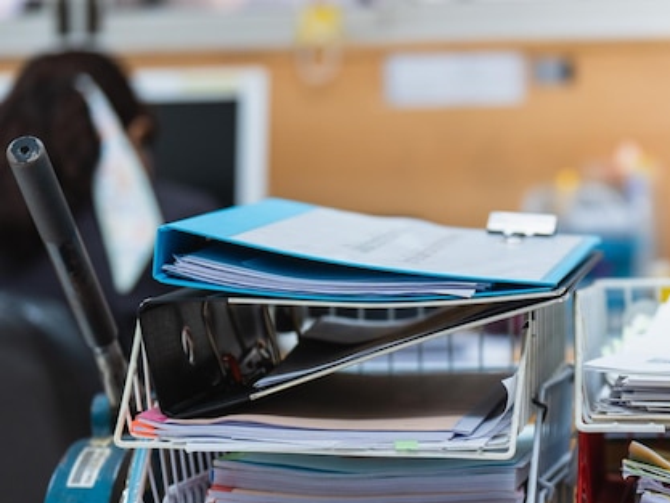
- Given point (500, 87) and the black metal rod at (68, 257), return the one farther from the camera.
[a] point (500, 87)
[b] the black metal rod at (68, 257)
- [a] point (500, 87)
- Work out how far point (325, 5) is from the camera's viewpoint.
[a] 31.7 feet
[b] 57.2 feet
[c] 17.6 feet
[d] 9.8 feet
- [d] 9.8 feet
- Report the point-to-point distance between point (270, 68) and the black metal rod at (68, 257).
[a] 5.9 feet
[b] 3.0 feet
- [a] 5.9 feet
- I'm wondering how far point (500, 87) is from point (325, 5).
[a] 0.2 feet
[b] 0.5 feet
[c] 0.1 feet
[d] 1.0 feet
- [d] 1.0 feet
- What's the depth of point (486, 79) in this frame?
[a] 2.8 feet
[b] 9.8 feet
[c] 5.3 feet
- [b] 9.8 feet
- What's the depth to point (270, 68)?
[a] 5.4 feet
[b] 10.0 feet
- [b] 10.0 feet
